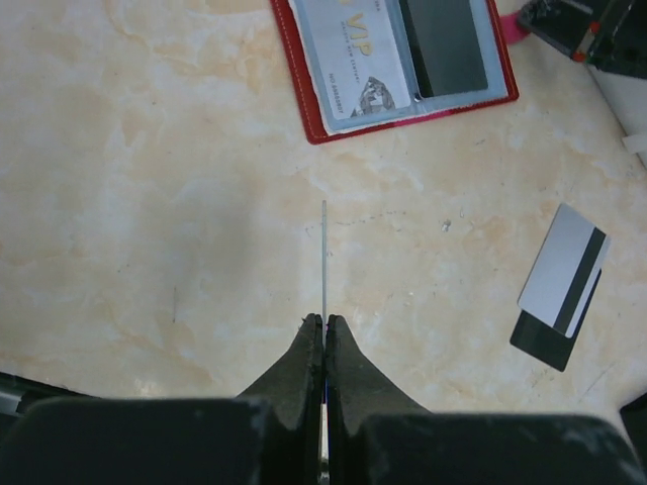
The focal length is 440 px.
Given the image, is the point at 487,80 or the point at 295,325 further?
the point at 487,80

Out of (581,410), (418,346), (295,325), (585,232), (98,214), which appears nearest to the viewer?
(581,410)

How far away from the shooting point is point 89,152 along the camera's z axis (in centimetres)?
23.4

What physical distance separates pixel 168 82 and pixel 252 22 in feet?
0.203

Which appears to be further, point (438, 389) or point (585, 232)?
point (585, 232)

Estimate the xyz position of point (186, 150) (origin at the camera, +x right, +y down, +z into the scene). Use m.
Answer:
(-0.078, -0.053, 0.248)

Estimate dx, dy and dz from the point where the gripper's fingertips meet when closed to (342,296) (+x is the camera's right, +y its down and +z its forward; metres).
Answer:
(0.011, 0.014, 0.123)

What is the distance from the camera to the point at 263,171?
0.853 feet

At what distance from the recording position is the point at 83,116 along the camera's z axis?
0.234m

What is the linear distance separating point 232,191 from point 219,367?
102 mm

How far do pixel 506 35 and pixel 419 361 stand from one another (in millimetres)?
232

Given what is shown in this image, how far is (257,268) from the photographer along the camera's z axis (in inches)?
10.18

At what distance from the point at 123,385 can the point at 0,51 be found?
0.871 feet

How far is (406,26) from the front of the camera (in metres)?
0.273

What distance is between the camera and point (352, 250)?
0.275 metres

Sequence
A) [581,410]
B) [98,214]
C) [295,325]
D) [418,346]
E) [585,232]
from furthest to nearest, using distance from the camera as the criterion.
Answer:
[585,232] → [418,346] → [295,325] → [98,214] → [581,410]

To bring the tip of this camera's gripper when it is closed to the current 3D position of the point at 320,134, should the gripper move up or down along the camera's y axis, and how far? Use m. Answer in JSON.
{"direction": "up", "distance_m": 0.084}

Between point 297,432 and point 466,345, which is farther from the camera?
point 466,345

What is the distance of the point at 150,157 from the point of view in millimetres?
243

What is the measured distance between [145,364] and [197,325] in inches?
1.36

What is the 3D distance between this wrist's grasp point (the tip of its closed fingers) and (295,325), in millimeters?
121

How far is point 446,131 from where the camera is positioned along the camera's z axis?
293mm

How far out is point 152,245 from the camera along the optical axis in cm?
24.3

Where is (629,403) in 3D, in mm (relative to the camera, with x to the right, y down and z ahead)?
(238, 126, 335)

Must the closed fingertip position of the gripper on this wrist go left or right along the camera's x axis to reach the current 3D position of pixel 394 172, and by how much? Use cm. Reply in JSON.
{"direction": "right", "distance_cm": 4.5}

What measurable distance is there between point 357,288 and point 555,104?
20.3 cm

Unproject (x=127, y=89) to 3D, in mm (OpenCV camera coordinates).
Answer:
(-108, -84, 240)
